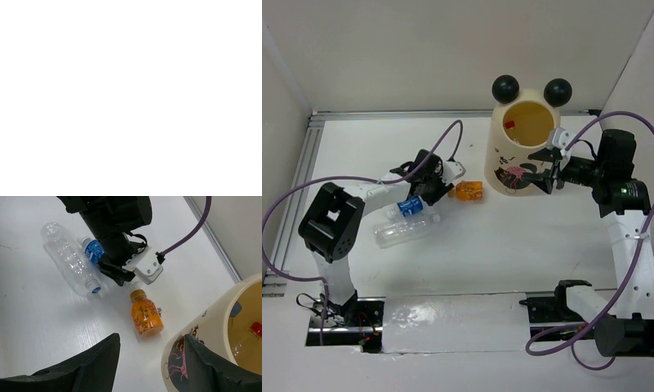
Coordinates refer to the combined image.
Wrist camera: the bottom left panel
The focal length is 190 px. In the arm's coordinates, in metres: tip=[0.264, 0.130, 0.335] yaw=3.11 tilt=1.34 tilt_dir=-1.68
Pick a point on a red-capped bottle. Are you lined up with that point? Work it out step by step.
Red-capped bottle: pixel (258, 330)
Spot straight below the gripper: (111, 382)
Offset right in the picture ~ 0.243 m
Offset up in the picture ~ 0.085 m
Picture right, in the arm's axes = (cos(yaw), sin(yaw)) = (cos(3.11), sin(3.11)) = (-1.000, 0.032)
Picture up, in the arm's axes = (-sin(yaw), cos(yaw)) = (-0.032, -1.000)
Move = offset right * picture right + offset up * picture up = 0.243 * (-1.000, 0.032) + 0.085 * (-0.032, -1.000) = (-0.246, -0.077) m
New position = tip + move = (0.264, 0.130) + (-0.246, -0.077) = (0.018, 0.053) m
Length of the move = sqrt((-0.246)**2 + (-0.077)**2) = 0.258 m
Lined up (within 0.02 m)? 0.258 >= 0.02, so no
